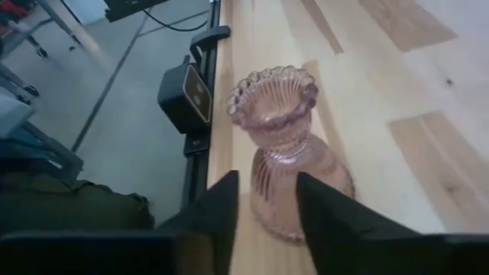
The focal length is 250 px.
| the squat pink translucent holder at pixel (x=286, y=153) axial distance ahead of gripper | 8 millimeters |
